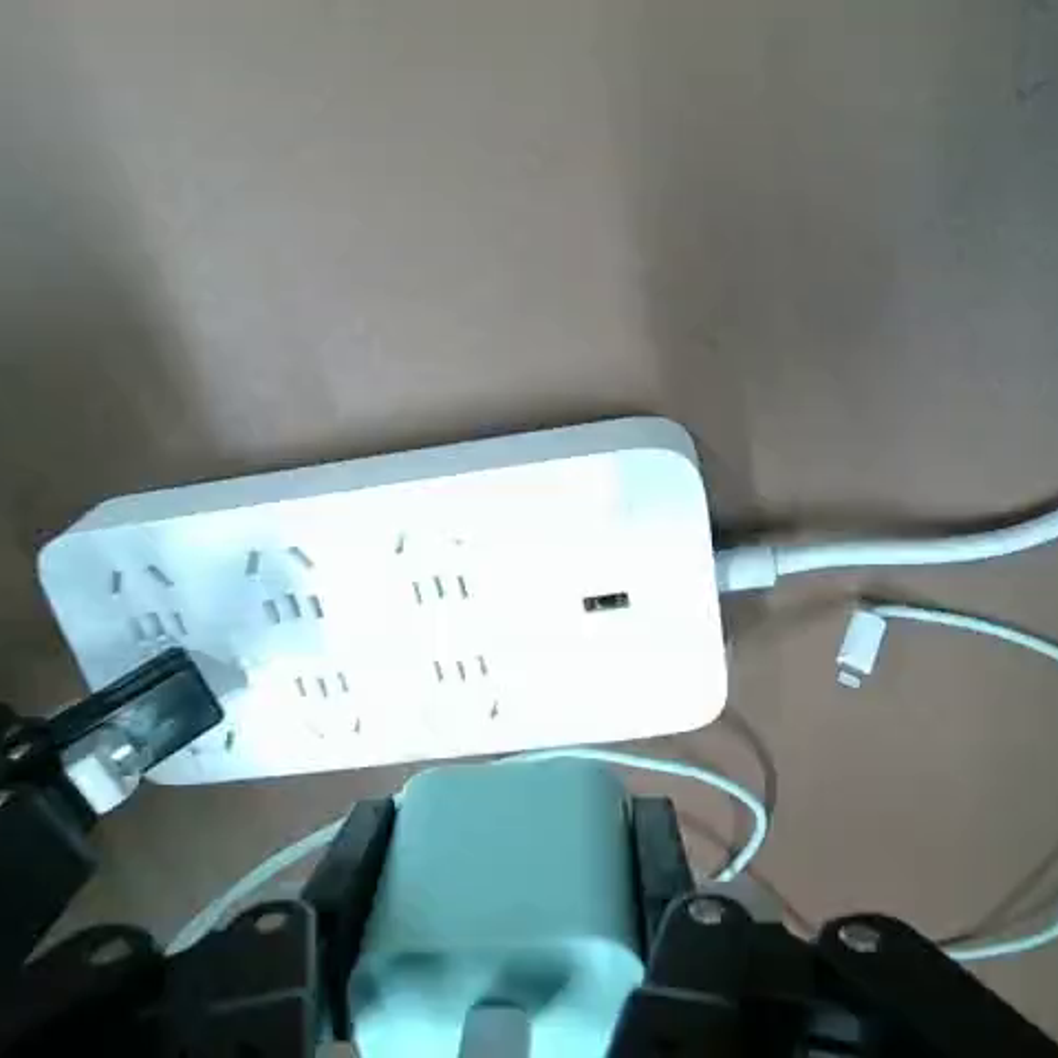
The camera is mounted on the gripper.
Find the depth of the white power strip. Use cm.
approximately 22.8 cm
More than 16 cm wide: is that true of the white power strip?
no
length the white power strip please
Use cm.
approximately 18.1 cm
